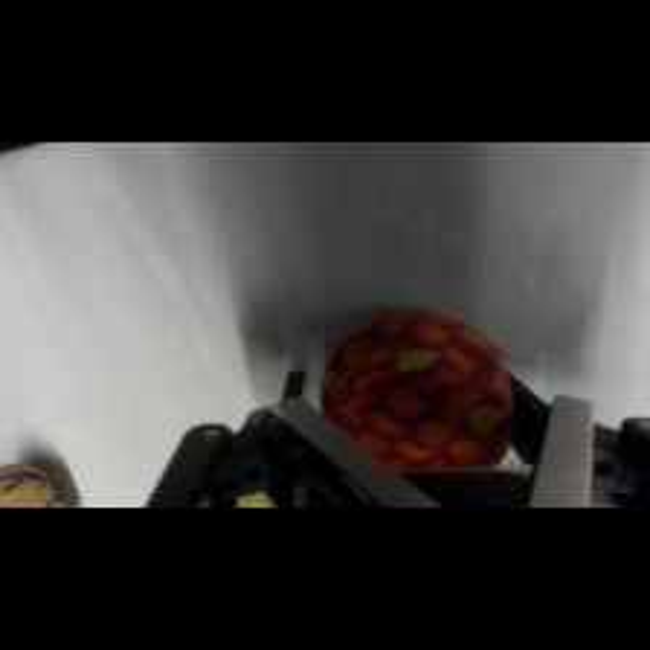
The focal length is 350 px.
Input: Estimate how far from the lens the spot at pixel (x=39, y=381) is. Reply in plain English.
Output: About 6.9 inches.
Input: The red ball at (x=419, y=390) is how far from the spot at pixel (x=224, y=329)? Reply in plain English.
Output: About 3.6 inches apart.
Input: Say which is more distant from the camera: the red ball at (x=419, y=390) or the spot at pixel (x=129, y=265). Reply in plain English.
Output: It's the spot at pixel (x=129, y=265).
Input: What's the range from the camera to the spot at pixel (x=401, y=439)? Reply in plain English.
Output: Around 4.6 inches.
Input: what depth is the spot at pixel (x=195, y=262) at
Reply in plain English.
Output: Roughly 6.0 inches.
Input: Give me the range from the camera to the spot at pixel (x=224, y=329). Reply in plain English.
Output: 6.3 inches.
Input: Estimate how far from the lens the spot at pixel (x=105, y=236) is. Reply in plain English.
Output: 5.9 inches.
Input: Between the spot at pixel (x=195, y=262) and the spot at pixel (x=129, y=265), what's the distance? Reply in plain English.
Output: Approximately 1.2 inches.
